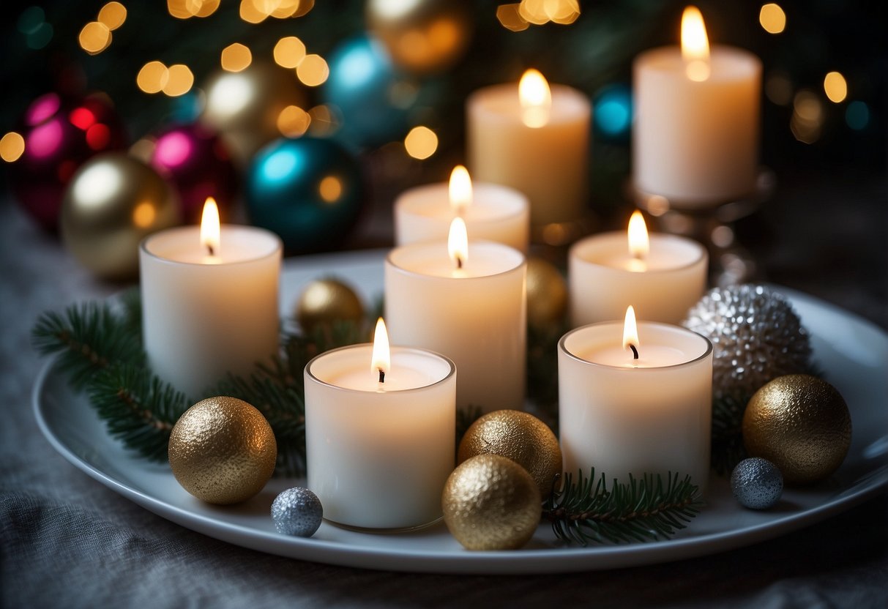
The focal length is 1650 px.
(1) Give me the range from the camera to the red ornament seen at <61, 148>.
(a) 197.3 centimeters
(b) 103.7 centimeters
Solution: (b) 103.7 centimeters
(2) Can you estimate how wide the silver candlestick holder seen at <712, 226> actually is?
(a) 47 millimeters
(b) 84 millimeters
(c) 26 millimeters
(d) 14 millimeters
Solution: (b) 84 millimeters
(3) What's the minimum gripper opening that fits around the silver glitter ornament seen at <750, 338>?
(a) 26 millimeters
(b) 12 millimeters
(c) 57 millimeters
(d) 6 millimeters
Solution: (c) 57 millimeters
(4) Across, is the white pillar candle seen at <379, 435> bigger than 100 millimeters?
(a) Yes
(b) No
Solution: (b) No
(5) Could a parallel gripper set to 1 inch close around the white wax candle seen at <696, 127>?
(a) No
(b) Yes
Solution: (a) No
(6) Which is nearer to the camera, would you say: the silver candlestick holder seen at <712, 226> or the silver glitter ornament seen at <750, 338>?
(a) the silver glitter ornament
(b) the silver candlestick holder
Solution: (a) the silver glitter ornament
